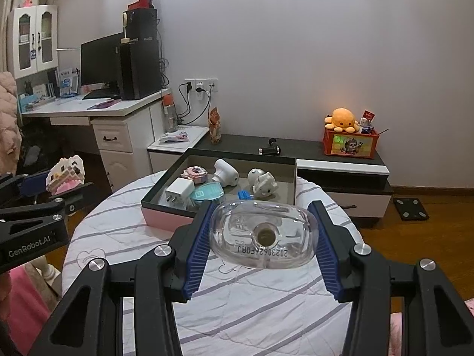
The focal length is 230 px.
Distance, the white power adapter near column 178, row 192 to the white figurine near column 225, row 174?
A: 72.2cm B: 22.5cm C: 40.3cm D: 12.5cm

D: 12.5cm

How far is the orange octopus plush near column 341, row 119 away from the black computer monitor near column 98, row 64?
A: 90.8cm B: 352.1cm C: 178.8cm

C: 178.8cm

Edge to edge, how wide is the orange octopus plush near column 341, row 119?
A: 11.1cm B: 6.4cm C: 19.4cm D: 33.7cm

C: 19.4cm

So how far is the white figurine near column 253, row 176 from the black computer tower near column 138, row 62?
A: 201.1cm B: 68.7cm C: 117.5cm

C: 117.5cm

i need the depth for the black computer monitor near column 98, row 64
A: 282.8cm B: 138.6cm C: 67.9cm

B: 138.6cm

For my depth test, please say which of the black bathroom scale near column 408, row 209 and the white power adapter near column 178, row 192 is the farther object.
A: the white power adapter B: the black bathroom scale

B: the black bathroom scale

